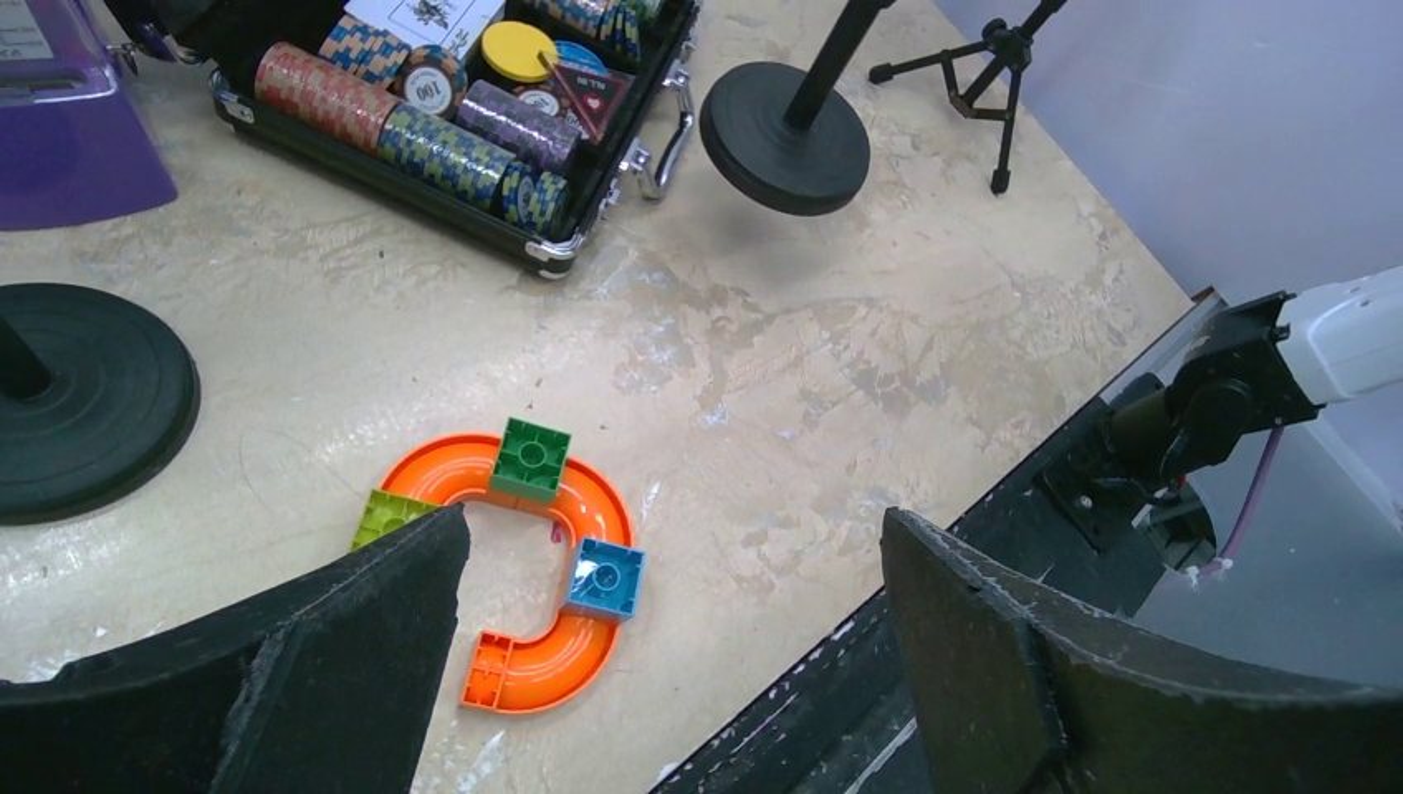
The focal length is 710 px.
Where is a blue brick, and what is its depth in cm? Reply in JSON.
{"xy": [606, 569], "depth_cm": 33.6}
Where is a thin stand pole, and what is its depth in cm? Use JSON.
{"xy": [27, 379], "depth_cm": 28.3}
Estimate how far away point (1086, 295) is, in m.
0.648
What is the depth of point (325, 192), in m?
0.402
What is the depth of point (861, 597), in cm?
41.9
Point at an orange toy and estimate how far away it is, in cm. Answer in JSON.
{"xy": [528, 674], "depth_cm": 32.2}
